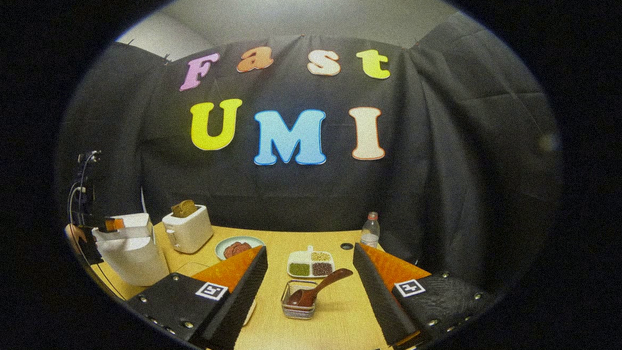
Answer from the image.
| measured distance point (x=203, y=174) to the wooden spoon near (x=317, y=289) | 843 mm |
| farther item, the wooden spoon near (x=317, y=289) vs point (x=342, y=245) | point (x=342, y=245) |
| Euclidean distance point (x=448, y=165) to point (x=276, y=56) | 1134 mm |
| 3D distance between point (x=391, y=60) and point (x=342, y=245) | 1259 mm |
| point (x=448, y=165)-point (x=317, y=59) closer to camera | point (x=448, y=165) |
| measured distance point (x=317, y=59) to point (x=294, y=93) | 317 mm |
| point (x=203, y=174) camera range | 806 mm |
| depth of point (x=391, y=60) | 786 mm |
